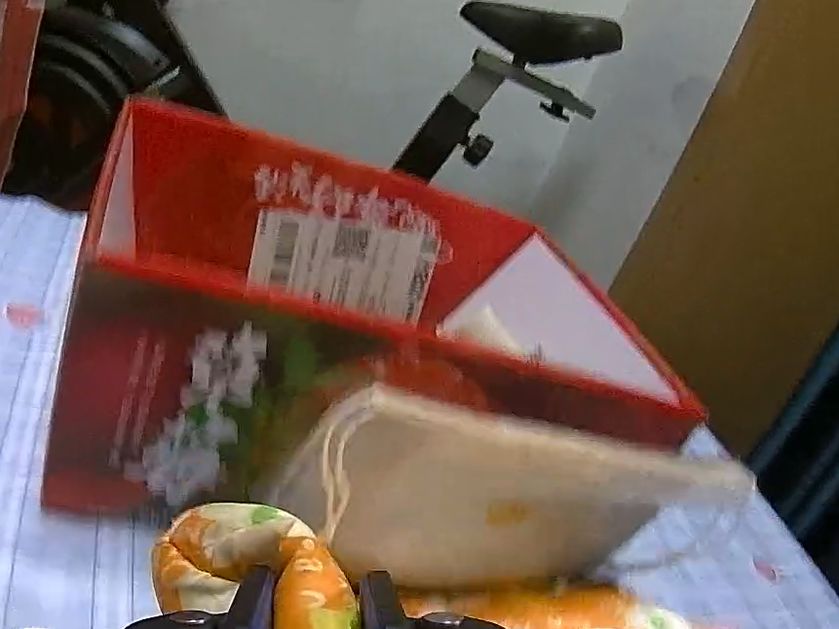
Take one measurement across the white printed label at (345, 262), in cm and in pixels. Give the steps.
Actual span: about 12.8 cm
Edge pixels: (254, 245), (429, 279)
Apparent span = sqrt((429 - 254)^2 + (279 - 245)^2) = 178 px
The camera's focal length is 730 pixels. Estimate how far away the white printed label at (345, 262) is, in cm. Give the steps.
Depth = focal length * actual span / apparent span = 730 * 12.8 / 178 = 52.5 cm
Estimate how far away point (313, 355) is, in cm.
27.6
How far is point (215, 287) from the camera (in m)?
0.253
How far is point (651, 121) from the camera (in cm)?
95.9
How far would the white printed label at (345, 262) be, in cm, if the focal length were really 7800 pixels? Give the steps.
Depth = focal length * actual span / apparent span = 7800 * 12.8 / 178 = 560.9 cm
